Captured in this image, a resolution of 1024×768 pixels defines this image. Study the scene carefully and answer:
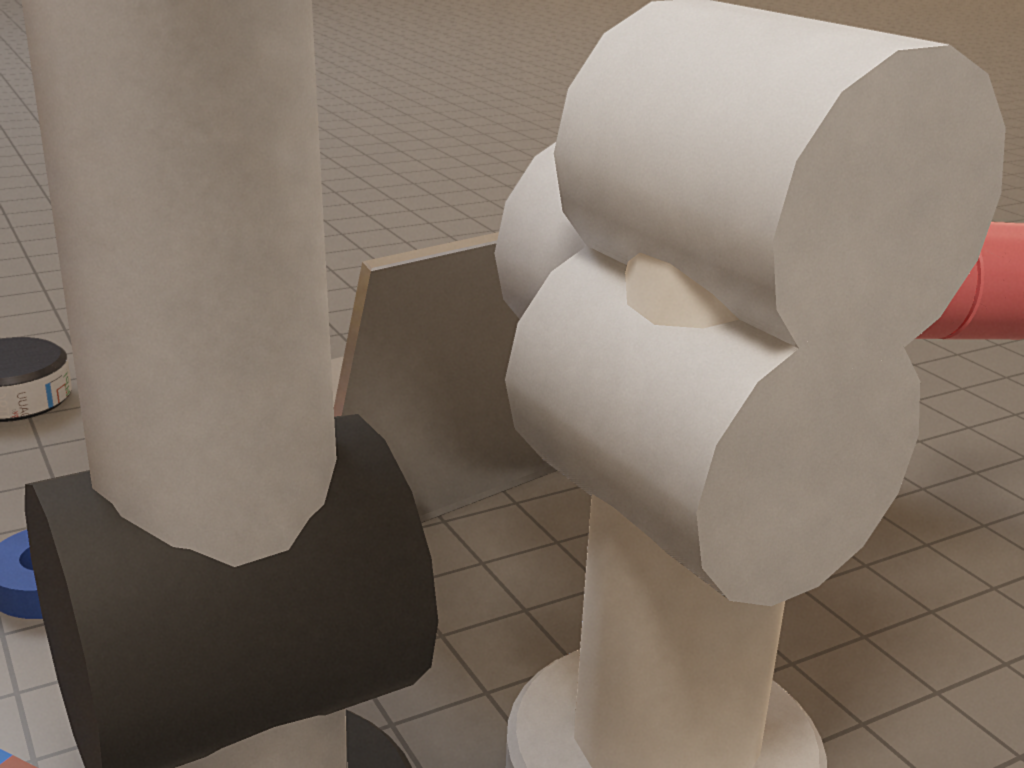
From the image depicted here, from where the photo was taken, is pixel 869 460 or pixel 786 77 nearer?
pixel 786 77

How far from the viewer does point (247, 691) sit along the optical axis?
0.39m

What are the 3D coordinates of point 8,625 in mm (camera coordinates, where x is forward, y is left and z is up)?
(632, 274, -131)

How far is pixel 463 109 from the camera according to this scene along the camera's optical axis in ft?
6.16

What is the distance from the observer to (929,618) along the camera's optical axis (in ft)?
2.19

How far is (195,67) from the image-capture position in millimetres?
320

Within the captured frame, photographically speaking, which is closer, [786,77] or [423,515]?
[786,77]

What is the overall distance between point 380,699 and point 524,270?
0.765ft

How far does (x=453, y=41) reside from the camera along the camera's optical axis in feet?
8.22

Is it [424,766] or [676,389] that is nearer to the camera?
[676,389]

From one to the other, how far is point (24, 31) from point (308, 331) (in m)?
2.37

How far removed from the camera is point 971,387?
961 millimetres

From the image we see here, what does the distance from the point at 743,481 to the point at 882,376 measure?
0.220ft

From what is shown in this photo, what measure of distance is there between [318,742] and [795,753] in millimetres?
216

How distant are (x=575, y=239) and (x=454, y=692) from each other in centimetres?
25.0

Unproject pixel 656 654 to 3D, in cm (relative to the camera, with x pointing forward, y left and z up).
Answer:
(45.8, -5.7, -10.7)

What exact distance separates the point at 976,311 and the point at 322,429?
1.066 ft

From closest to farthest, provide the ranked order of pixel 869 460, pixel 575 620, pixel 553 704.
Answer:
pixel 869 460 → pixel 553 704 → pixel 575 620

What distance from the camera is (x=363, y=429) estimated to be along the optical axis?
434mm

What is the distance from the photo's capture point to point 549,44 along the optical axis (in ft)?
8.24

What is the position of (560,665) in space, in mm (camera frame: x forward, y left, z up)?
(563, -23, -136)

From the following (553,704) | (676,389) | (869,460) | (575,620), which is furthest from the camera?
(575,620)

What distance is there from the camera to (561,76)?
85.60 inches
